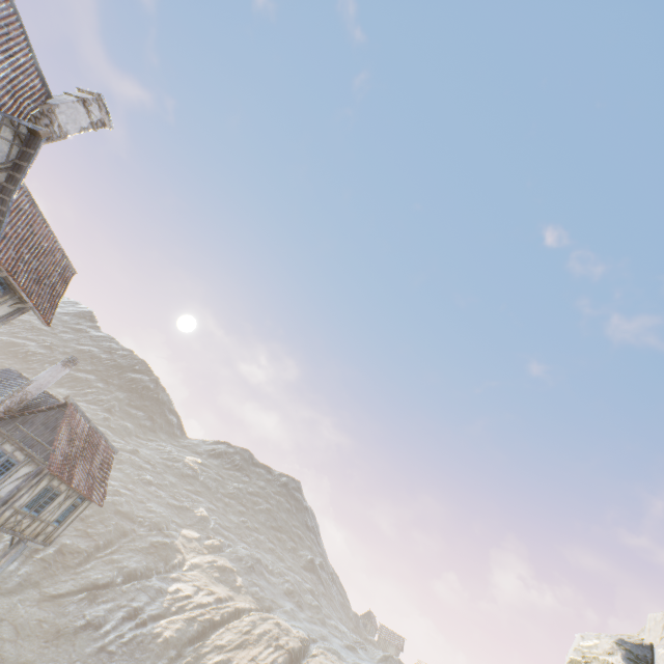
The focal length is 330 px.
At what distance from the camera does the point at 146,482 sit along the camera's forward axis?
68.2 meters

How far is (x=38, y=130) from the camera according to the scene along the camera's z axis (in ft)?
35.4

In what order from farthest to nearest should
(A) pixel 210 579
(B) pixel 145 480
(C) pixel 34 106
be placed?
(B) pixel 145 480 > (A) pixel 210 579 > (C) pixel 34 106

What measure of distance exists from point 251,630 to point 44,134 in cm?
5407

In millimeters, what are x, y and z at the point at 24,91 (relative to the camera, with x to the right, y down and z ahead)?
(-11770, -9190, 12703)

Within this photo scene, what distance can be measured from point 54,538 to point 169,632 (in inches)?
974

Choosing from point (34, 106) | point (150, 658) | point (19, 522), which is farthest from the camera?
point (150, 658)

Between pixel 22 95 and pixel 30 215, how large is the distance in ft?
14.6

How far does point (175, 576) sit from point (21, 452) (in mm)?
39389

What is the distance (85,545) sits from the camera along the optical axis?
133 ft

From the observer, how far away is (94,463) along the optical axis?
21641mm

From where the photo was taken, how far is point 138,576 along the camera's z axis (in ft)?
137

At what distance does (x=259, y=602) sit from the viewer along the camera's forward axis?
52.3m

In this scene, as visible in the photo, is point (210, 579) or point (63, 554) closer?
point (63, 554)

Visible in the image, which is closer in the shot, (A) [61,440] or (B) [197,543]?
(A) [61,440]

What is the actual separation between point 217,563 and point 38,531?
4649 centimetres

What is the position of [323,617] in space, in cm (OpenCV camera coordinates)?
(-171, 5537, 6431)

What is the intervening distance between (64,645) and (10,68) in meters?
42.1

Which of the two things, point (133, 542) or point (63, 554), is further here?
point (133, 542)

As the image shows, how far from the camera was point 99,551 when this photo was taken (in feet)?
136

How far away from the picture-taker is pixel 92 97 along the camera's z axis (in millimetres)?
15062

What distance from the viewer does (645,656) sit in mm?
15469

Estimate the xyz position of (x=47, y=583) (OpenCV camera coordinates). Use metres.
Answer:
(-28.58, 25.24, 33.31)
